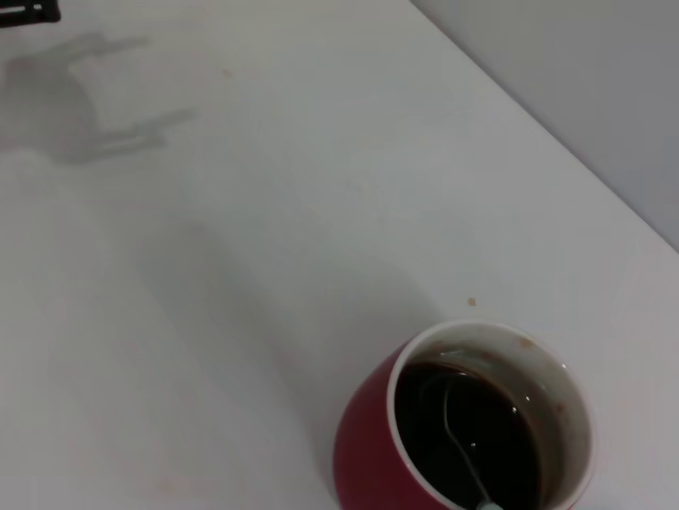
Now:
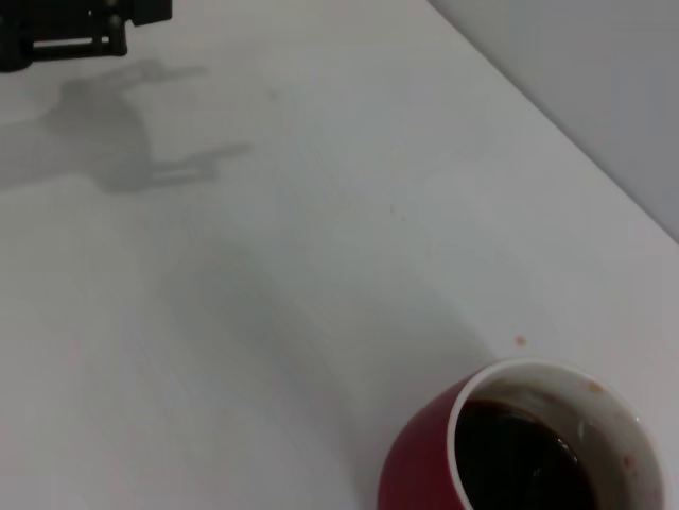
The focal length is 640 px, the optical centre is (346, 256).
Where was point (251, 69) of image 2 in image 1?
[199, 39]
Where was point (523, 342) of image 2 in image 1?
[473, 303]
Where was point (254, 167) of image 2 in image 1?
[203, 138]
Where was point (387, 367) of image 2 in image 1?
[339, 330]
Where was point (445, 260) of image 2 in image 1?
[395, 225]
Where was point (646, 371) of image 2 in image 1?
[590, 325]
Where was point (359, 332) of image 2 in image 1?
[311, 298]
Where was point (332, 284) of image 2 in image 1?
[284, 252]
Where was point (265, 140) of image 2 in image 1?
[214, 111]
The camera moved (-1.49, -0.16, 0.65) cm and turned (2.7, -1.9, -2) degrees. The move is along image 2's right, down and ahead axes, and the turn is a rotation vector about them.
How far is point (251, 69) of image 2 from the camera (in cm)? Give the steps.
Match in image 1: (199, 39)
Lens distortion: small
Without the rotation = (199, 39) rotated by (-2.7, 1.9, 2) degrees = (230, 69)
Shift in x = 230 - 251 = -21 px
Pixels from centre = 230 - 346 = -116 px
Depth = (focal length * move right - pixels from centre * move ahead) / shift = (640 * (-1.49) - (-116) * 0.65) / (-21) = (-953.6 - (-75.4)) / (-21) = -878.2 / (-21) = 41.8 cm
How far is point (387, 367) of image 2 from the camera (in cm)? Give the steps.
Match in image 1: (339, 330)
Lens distortion: small
Without the rotation = (339, 330) rotated by (-2.7, 1.9, 2) degrees = (357, 361)
Shift in x = 357 - 387 = -30 px
Pixels from centre = 357 - 346 = 11 px
Depth = (focal length * move right - pixels from centre * move ahead) / shift = (640 * (-1.49) - 11 * 0.65) / (-30) = (-953.6 - 7.15) / (-30) = -960.75 / (-30) = 32.0 cm
